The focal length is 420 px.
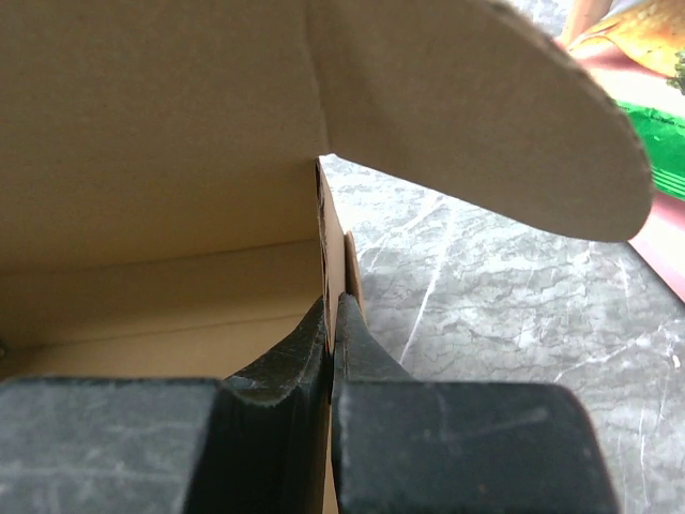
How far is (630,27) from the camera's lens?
0.266 m

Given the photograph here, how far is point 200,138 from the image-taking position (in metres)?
0.148

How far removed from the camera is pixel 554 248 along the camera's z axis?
0.302 meters

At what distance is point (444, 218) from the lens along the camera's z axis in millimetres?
326

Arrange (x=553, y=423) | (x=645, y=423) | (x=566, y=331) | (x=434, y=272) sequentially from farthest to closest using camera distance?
(x=434, y=272)
(x=566, y=331)
(x=645, y=423)
(x=553, y=423)

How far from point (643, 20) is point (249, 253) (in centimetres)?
28.7

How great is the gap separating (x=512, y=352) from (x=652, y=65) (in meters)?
0.191

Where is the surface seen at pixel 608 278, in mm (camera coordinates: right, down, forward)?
(177, 16, 286)

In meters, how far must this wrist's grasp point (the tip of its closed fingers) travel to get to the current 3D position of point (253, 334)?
0.143

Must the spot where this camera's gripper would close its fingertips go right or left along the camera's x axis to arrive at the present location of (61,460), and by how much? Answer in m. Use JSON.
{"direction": "left", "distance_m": 0.016}

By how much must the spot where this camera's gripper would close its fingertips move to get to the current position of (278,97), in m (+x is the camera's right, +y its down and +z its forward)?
(-0.017, -0.067, -0.019)

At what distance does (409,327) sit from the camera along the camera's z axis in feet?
0.931

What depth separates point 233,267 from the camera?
26.4 cm

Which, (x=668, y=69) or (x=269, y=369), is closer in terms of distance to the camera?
(x=269, y=369)

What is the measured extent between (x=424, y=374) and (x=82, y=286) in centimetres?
22.0

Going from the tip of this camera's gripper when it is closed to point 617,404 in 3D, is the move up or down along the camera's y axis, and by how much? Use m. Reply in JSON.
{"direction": "down", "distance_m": 0.070}

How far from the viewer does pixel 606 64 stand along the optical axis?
0.862ft

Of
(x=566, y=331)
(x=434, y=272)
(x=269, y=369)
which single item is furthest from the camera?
(x=434, y=272)

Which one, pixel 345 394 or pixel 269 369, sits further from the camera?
pixel 269 369

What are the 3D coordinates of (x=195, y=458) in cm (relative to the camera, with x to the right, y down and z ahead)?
(-1.1, 1.5, 3.1)

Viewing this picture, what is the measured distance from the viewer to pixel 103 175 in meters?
0.165

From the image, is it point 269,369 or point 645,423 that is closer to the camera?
point 269,369

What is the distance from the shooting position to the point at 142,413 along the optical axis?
0.032m

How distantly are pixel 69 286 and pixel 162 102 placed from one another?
183mm

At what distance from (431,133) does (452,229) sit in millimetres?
203

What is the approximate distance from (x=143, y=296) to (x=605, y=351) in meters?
0.294

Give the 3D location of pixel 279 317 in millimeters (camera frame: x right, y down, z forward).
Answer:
(-47, 41, 279)
